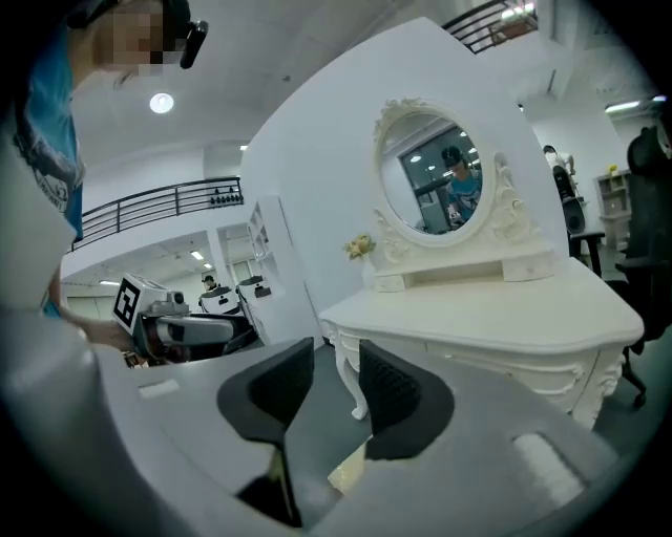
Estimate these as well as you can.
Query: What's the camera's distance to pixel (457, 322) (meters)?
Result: 0.317 m.
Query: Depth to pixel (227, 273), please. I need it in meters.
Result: 3.009 m.
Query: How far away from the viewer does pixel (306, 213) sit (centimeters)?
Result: 136.8 cm.
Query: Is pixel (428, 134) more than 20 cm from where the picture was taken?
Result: Yep.
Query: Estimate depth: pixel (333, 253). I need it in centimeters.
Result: 122.0 cm.
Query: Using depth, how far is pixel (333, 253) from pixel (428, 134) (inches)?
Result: 37.3 in.
